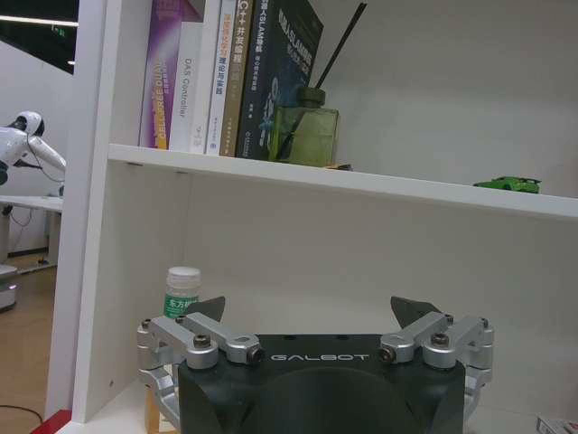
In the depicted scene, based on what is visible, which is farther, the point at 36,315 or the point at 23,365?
the point at 36,315

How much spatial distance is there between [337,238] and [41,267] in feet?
12.67

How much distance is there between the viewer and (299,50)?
53.9 cm

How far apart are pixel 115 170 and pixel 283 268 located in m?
0.32

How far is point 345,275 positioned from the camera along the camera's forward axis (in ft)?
2.02

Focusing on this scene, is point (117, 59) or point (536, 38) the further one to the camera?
point (536, 38)

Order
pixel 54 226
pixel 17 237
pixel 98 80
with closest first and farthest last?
pixel 98 80, pixel 54 226, pixel 17 237

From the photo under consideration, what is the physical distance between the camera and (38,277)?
10.640ft

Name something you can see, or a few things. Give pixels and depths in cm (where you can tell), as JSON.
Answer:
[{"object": "small green toy car", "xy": [508, 184]}, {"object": "pill bottle", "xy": [181, 291], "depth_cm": 43.1}]

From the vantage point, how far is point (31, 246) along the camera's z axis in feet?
12.87

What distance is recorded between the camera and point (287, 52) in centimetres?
50.3

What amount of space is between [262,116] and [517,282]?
0.49 metres

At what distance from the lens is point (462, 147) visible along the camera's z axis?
58.0 cm

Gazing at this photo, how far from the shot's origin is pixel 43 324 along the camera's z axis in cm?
235.1

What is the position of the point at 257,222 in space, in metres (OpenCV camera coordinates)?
(-0.056, 0.003, 0.633)

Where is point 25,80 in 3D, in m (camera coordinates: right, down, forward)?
(-2.745, -1.471, 3.663)

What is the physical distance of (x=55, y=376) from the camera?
70.9 centimetres

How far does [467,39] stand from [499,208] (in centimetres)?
35.9
